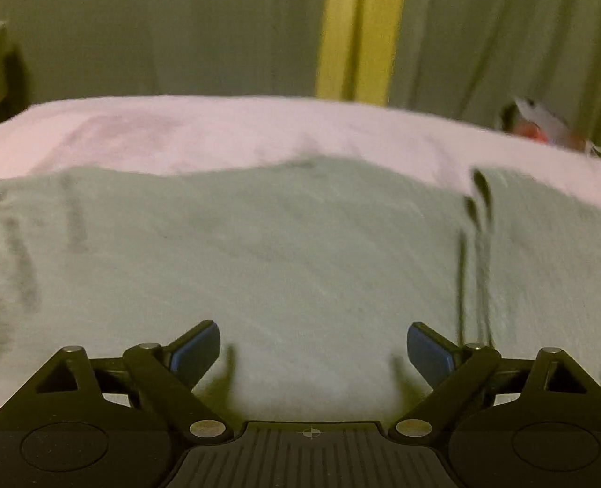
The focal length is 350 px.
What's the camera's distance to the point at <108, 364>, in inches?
3.3 in
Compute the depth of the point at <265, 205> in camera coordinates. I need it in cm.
27.5 cm
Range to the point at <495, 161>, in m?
0.422 m
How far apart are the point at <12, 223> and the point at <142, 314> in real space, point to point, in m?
0.145 m
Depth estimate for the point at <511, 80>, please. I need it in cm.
104.6 cm
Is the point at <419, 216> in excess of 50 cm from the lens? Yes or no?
no
